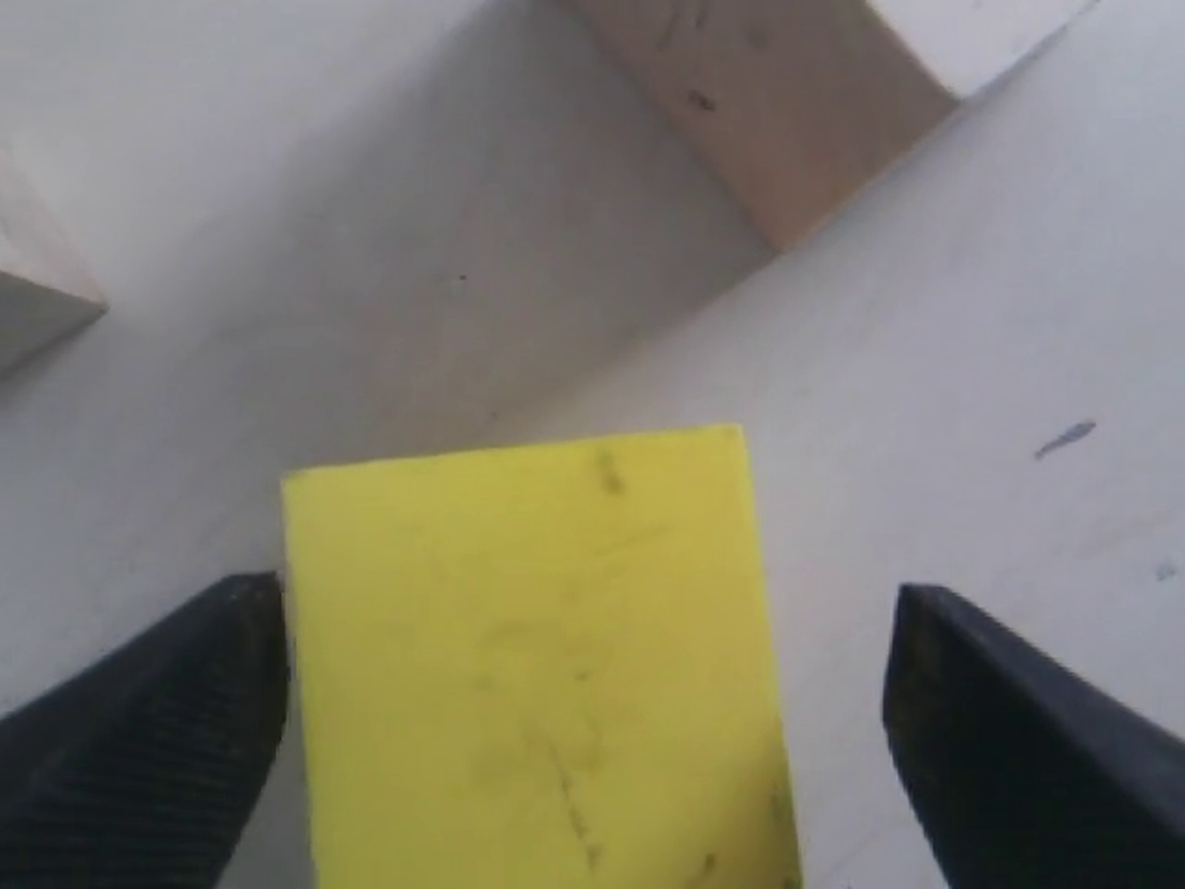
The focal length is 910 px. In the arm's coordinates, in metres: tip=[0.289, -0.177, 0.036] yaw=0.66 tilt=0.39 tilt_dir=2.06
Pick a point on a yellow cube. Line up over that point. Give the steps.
Yellow cube: at (528, 704)
Spot straight below the gripper: (601, 645)
Offset right in the picture ≈ -0.010 m
Offset up in the picture ≈ -0.006 m
Picture right, in the arm's axes = (cos(yaw), sin(yaw)) = (cos(0.66), sin(0.66)) = (0.790, 0.613)
Picture up, in the arm's axes = (-sin(yaw), cos(yaw)) = (-0.613, 0.790)
Move = offset right * picture right + offset up * picture up = -0.010 * (0.790, 0.613) + (-0.006) * (-0.613, 0.790) = (-0.004, -0.011) m
Target = tip + move = (0.289, -0.177) + (-0.004, -0.011) = (0.285, -0.188) m
Distance to move = sqrt((-0.004)^2 + (-0.011)^2) = 0.012 m
Lined up before moving (within 0.02 m)? 0.012 < 0.02, so yes
